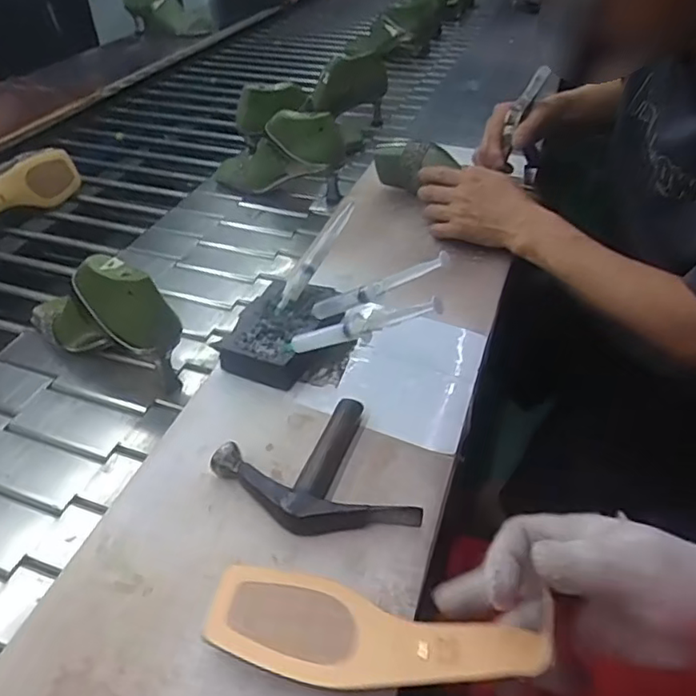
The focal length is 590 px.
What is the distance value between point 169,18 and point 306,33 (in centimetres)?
41.2

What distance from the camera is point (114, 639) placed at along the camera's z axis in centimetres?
39.4

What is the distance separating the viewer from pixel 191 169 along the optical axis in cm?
109.6

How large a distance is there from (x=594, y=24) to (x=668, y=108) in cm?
17.8

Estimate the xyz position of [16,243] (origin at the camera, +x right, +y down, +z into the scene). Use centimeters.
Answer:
(-50.1, -15.8, 89.1)

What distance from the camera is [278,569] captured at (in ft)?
1.406

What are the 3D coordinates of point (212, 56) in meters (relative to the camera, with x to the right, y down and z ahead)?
(-0.394, -0.848, 1.715)

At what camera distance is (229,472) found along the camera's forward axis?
1.570ft

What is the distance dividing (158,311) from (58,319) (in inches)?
6.14

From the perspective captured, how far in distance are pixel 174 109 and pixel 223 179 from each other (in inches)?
17.49

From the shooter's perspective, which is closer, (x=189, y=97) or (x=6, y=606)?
(x=6, y=606)

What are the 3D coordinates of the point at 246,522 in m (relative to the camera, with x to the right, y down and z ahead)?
(-0.081, 0.138, 0.466)

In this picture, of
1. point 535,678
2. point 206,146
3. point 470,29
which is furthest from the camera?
point 470,29

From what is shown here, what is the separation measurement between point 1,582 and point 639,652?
47.7 centimetres

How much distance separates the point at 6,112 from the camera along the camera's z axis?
4.334ft

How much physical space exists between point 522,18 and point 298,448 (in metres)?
1.603

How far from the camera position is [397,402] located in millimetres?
554

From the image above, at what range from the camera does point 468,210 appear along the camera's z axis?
0.726 metres

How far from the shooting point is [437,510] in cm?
46.7

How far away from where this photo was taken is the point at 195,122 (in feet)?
4.173

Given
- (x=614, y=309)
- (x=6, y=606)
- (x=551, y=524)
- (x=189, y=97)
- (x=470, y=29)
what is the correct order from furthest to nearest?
(x=470, y=29)
(x=189, y=97)
(x=614, y=309)
(x=6, y=606)
(x=551, y=524)

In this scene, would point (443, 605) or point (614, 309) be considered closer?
point (443, 605)

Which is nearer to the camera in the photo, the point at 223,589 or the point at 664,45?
the point at 223,589
